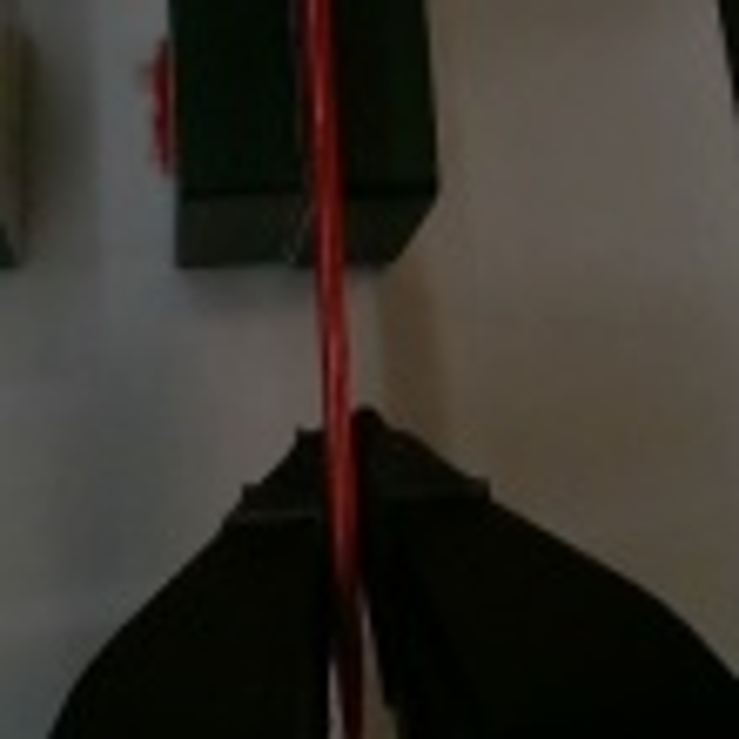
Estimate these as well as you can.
Need depth of the spot at pixel (681, 16) from the camera. Use a full sentence.
Answer: The distance between the camera and the spot at pixel (681, 16) comes out to 0.201 m.
Need depth of the spot at pixel (278, 272) from the camera. Use a full sentence.
Answer: The distance between the camera and the spot at pixel (278, 272) comes out to 0.182 m.
Need depth of the spot at pixel (594, 298) from the camera. Use a full sentence.
Answer: The distance between the camera and the spot at pixel (594, 298) comes out to 0.191 m.
Need depth of the spot at pixel (157, 144) from the camera. Use a full sentence.
Answer: The distance between the camera and the spot at pixel (157, 144) comes out to 0.180 m.
Need depth of the spot at pixel (614, 453) from the camera. Use a full sentence.
Answer: The distance between the camera and the spot at pixel (614, 453) comes out to 0.188 m.
Need depth of the spot at pixel (426, 251) from the camera. Use a full sentence.
Answer: The distance between the camera and the spot at pixel (426, 251) comes out to 0.187 m.
Can you tell how far the spot at pixel (90, 332) is from the camera? Use a full sentence.
Answer: Along the camera's viewing axis, the spot at pixel (90, 332) is 0.175 m out.
